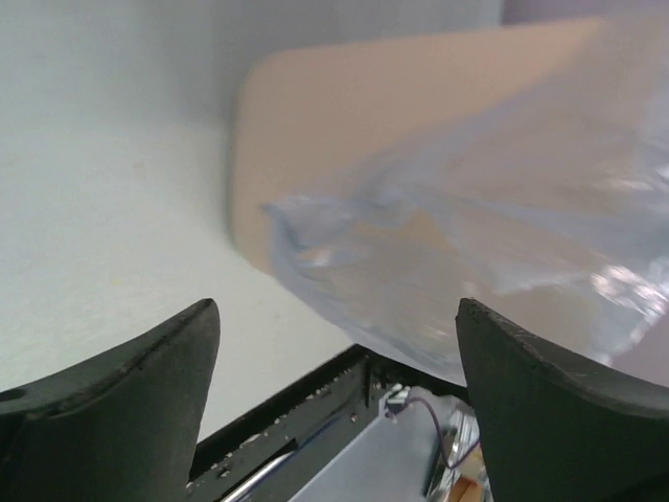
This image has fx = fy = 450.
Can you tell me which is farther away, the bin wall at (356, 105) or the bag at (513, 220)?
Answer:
The bin wall.
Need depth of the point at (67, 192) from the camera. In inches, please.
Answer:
Roughly 10.3 in.
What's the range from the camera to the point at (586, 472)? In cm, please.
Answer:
Roughly 7.0 cm.
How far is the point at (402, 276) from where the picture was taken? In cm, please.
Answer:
Roughly 21.0 cm.
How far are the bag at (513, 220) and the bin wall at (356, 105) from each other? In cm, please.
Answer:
Roughly 13.3 cm.
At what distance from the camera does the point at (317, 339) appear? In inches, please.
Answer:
Roughly 19.6 in.
